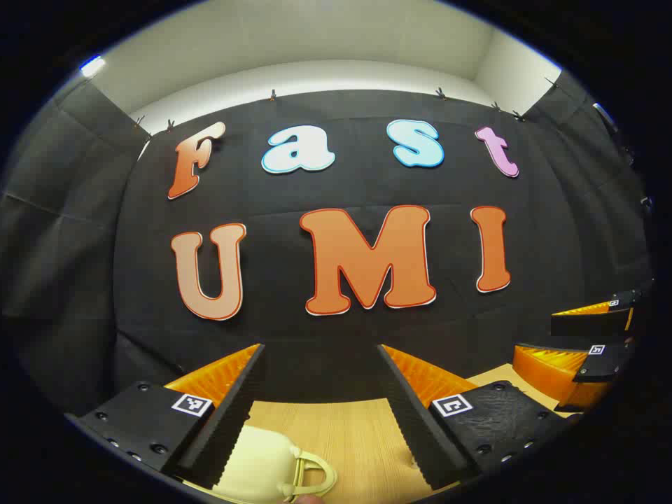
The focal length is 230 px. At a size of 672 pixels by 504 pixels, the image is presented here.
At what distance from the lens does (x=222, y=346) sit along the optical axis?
1.952 feet

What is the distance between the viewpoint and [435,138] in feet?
2.218

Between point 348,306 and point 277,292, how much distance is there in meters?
0.206

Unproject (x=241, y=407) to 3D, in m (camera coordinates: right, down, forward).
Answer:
(-0.042, 0.082, 0.073)

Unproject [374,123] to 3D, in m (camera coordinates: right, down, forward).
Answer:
(0.150, -0.530, 0.684)

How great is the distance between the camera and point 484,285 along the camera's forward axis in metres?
0.573

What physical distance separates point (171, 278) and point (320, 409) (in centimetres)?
70.7

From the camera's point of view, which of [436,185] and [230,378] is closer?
[230,378]

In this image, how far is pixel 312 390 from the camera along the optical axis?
0.592 m

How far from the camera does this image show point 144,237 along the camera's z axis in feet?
2.008

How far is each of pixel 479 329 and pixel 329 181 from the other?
0.716 meters

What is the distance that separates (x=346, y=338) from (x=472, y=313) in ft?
1.328

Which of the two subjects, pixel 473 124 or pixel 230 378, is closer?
pixel 230 378

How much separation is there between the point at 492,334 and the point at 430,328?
233 millimetres

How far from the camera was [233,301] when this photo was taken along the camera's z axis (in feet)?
1.980

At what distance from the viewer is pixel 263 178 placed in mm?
651

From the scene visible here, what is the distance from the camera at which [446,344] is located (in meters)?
0.610

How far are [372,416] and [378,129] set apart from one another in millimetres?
1064

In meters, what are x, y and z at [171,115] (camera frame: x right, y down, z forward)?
(-0.943, -0.932, 0.808)

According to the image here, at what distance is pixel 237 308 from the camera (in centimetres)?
60.3
